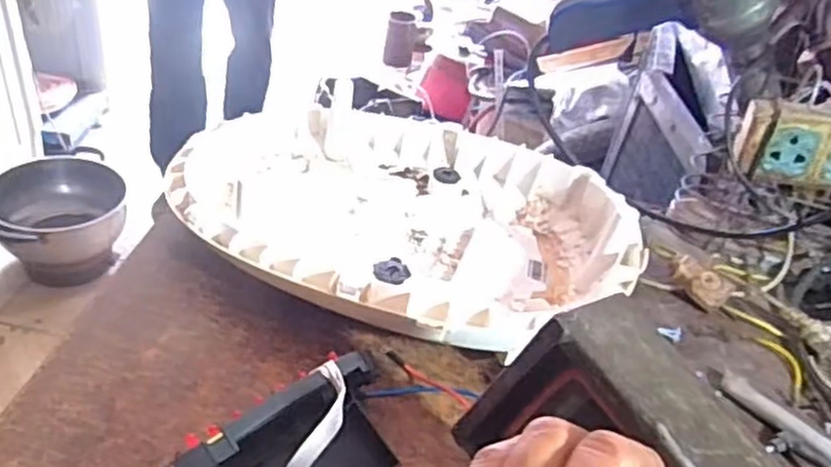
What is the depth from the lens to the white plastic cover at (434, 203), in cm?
60.3
